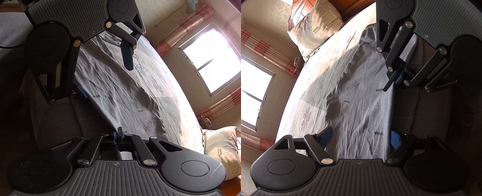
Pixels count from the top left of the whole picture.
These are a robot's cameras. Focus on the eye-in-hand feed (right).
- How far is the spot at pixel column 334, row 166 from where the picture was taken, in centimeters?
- Roughly 5.5 centimeters.
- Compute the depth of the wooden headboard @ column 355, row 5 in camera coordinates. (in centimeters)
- I'd estimate 60.7 centimeters.
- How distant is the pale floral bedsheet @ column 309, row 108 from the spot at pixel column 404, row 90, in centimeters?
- Close to 42.0 centimeters.
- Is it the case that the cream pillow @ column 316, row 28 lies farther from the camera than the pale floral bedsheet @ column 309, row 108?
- Yes.
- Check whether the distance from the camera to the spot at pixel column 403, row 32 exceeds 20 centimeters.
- No.
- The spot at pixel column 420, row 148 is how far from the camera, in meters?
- Approximately 0.090 meters.
